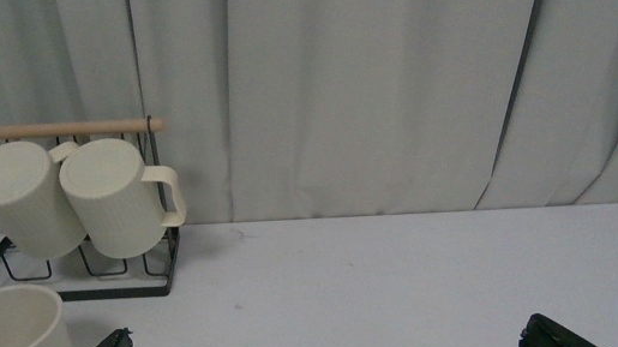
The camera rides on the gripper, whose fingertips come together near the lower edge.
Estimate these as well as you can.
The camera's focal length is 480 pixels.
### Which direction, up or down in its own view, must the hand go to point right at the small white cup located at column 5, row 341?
down

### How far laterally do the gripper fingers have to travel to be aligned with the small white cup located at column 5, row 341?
left by 9.0 inches

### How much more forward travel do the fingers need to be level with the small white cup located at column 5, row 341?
~8.6 inches

